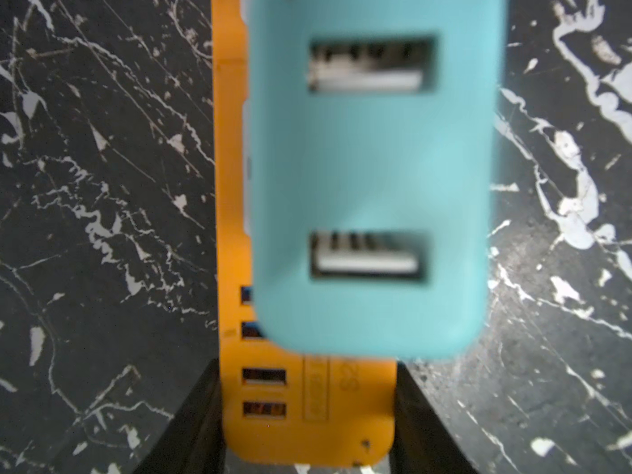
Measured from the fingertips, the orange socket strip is 1.9 centimetres away.
